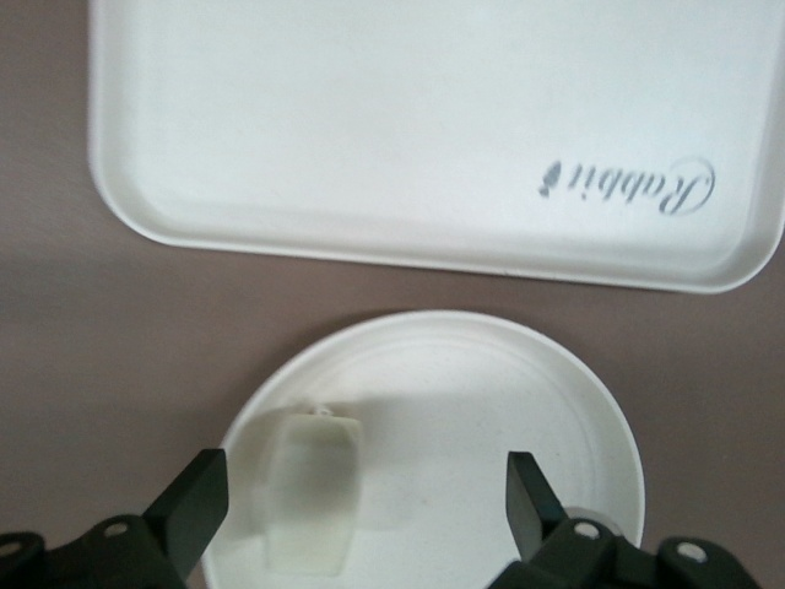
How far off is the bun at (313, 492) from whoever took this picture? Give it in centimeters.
21.1 centimeters

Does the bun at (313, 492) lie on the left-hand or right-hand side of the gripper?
Left

